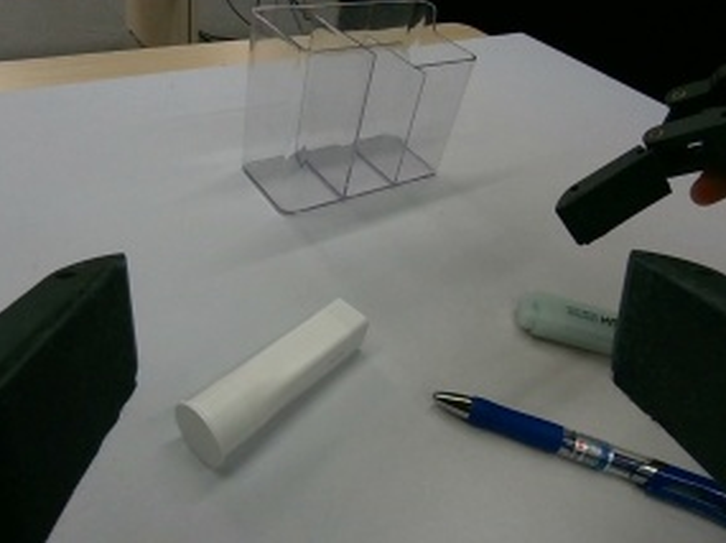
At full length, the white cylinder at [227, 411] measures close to nine centimetres.
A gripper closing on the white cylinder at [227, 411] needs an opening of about two centimetres.
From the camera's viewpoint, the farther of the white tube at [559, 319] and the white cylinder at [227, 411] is the white tube.
